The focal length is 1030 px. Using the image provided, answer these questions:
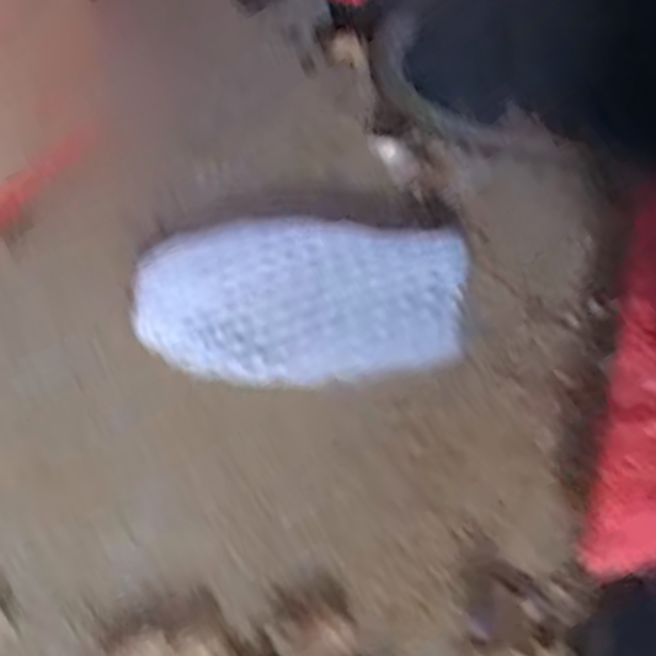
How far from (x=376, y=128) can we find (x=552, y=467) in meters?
0.249

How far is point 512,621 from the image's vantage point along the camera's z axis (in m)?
0.588

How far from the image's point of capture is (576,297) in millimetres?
670

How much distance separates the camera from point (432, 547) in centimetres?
60.4

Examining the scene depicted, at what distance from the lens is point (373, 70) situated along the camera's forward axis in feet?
2.298

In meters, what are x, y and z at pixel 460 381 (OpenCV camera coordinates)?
(0.082, 0.033, 0.642)

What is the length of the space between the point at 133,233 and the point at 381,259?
0.164 meters

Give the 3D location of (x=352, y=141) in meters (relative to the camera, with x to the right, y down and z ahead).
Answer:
(0.017, -0.126, 0.698)

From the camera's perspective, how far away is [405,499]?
24.16 inches

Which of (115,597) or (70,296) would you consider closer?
(115,597)

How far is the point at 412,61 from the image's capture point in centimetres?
67.2

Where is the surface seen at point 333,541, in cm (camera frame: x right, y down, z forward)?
(0.3, 12.5, 60.2)

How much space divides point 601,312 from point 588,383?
0.049 m

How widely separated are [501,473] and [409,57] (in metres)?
0.273

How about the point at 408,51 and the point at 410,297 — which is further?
the point at 408,51

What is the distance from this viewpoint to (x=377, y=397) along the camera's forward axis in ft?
2.065

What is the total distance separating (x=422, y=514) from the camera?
0.611 metres

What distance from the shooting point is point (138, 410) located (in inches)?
24.48

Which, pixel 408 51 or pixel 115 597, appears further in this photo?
pixel 408 51

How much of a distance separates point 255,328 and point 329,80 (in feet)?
0.649

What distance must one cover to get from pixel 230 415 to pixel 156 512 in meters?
0.073
